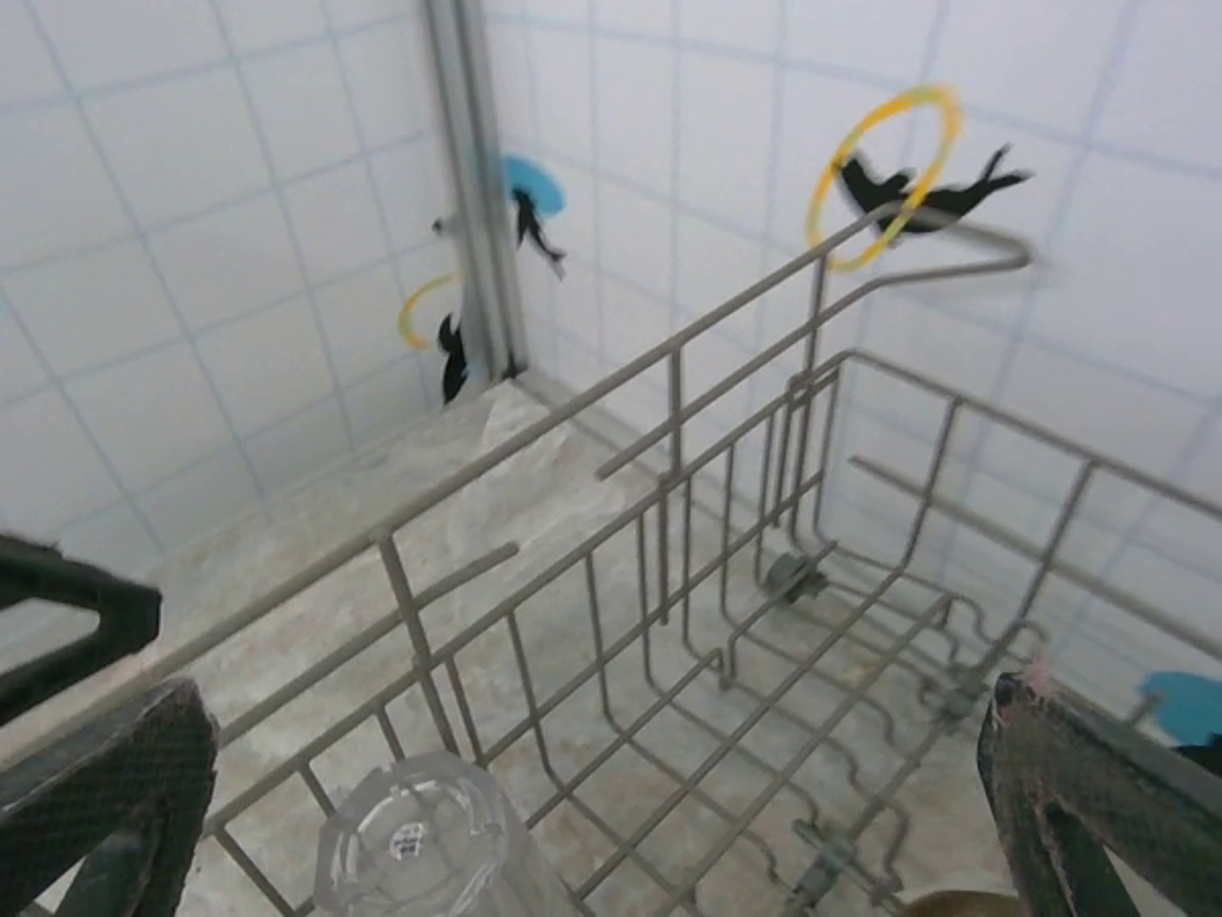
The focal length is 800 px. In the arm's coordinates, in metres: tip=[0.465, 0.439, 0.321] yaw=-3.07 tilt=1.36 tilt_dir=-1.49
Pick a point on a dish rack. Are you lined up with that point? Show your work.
Dish rack: pixel (740, 722)
Spot straight below the gripper: below the image
Error right in the image ≈ 0.060 m
Error up in the image ≈ 0.187 m
Image right, in the arm's axes = (cos(yaw), sin(yaw)) = (cos(-3.07), sin(-3.07)) = (-0.997, -0.072)
Image up, in the arm's axes = (-sin(yaw), cos(yaw)) = (0.072, -0.997)
Move = error right · image right + error up · image up = 0.060 · (-0.997, -0.072) + 0.187 · (0.072, -0.997) = (-0.046, -0.191) m
Target = tip + move = (0.465, 0.439) + (-0.046, -0.191) = (0.419, 0.248) m
Distance to move = √((-0.046)² + (-0.191)²) = 0.196 m
Lined up (within 0.02 m)? 0.196 ≥ 0.02, so no
